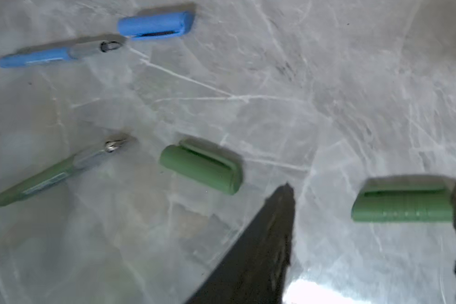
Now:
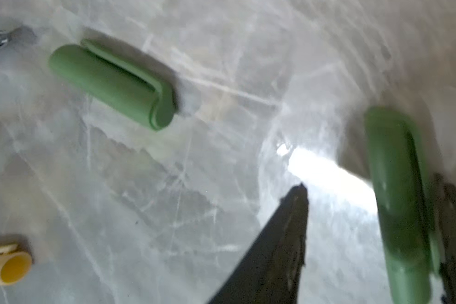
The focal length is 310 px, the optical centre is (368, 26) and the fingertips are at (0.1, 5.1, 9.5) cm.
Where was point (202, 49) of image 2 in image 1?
[261, 139]
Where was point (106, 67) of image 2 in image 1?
[198, 157]
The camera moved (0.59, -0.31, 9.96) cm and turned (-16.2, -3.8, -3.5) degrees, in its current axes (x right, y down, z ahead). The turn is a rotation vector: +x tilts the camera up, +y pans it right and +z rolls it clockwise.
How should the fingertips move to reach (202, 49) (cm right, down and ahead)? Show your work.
Same point in image 1: (261, 139)
Lens distortion: small
Corrected for the turn = (261, 139) rotated by (16.2, 3.8, 3.5) degrees = (285, 40)
Shift in x = 285 - 202 = 83 px
Pixels from centre = 285 - 368 = -83 px
Depth = (focal length × move right - pixels from centre × move ahead) / shift = (310 × 0.59 - (-83) × 9.96) / 83 = (182.9 - (-826.68)) / 83 = 1009.58 / 83 = 12.2 cm
Right of the camera = (x - centre x) × depth / focal length = (202 - 368) × 12.2 / 310 = -6.5 cm
Down from the camera = (y - centre y) × depth / focal length = (49 - 26) × 12.2 / 310 = 0.9 cm
Offset = (right, down, depth) - fingertips = (-6.5, 0.9, 12.2) - (0.1, 5.1, 9.5) = (-6.6, -4.2, 2.7) cm
Between the fingers? no
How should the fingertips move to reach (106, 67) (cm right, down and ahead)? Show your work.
Same point in image 1: (198, 157)
Lens distortion: small
Corrected for the turn = (198, 157) rotated by (16.2, 3.8, 3.5) degrees = (230, 51)
Shift in x = 230 - 106 = 124 px
Pixels from centre = 230 - 368 = -138 px
Depth = (focal length × move right - pixels from centre × move ahead) / shift = (310 × 0.59 - (-138) × 9.96) / 124 = (182.9 - (-1374.48)) / 124 = 1557.38 / 124 = 12.6 cm
Right of the camera ≈ -10.7 cm
Down from the camera ≈ 1.5 cm
Offset = (right, down, depth) - fingertips = (-10.7, 1.5, 12.6) - (0.1, 5.1, 9.5) = (-10.8, -3.6, 3.1) cm
Between the fingers? no
